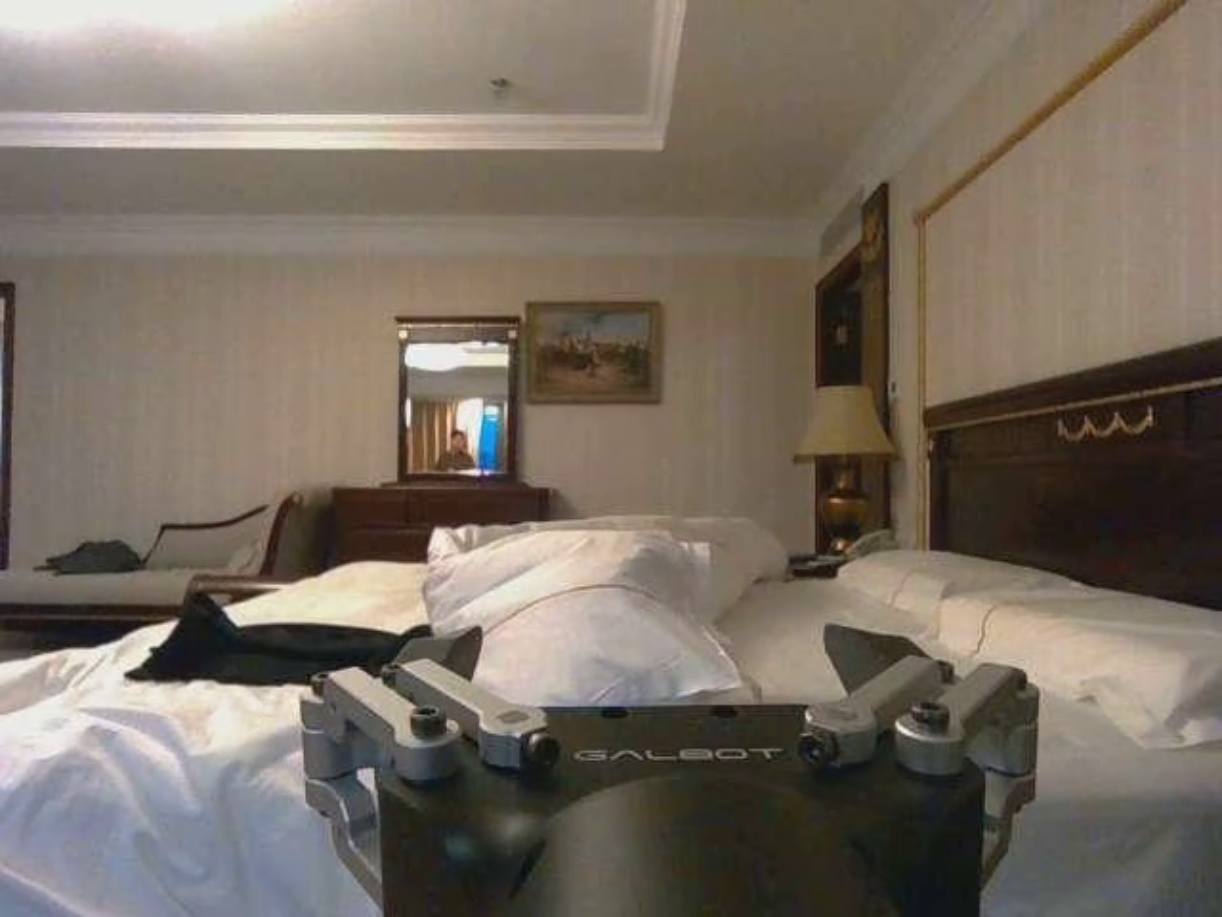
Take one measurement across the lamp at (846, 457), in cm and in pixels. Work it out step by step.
Real span ≈ 52.2 cm
Edges: (818, 387), (866, 508)
Span in the image = √((866 - 818)² + (508 - 387)²) = 130 px
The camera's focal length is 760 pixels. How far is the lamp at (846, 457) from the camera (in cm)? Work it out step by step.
Depth = focal length · real span / span in the image = 760 · 52.2 / 130 = 305.2 cm
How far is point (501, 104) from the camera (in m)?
3.19
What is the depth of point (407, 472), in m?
4.21
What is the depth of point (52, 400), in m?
4.21
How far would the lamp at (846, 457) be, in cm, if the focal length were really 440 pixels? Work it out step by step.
Depth = focal length · real span / span in the image = 440 · 52.2 / 130 = 176.7 cm
